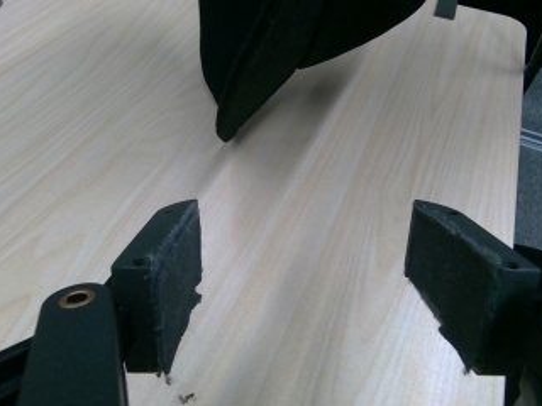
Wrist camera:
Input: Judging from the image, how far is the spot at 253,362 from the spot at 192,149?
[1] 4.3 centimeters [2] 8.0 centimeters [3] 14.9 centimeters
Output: [3] 14.9 centimeters
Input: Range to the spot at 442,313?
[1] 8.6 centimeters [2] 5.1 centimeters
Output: [1] 8.6 centimeters
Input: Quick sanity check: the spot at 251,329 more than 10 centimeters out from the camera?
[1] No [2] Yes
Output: [2] Yes
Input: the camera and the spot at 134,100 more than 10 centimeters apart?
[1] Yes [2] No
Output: [1] Yes
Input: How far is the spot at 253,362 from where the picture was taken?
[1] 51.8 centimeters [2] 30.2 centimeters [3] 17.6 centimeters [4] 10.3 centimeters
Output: [3] 17.6 centimeters
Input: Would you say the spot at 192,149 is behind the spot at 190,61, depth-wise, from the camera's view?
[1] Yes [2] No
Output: [2] No
